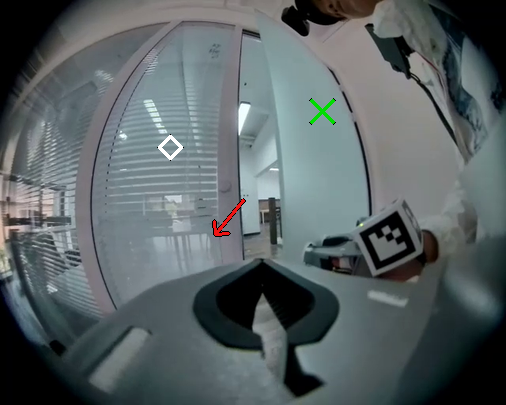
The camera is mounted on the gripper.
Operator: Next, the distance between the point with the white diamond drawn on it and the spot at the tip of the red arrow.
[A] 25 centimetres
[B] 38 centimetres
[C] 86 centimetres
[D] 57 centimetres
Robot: [A] 25 centimetres
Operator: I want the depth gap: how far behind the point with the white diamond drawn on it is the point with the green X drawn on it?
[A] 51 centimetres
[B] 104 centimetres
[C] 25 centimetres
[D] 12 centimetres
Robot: [C] 25 centimetres
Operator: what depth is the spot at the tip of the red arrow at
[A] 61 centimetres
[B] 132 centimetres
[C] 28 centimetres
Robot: [C] 28 centimetres
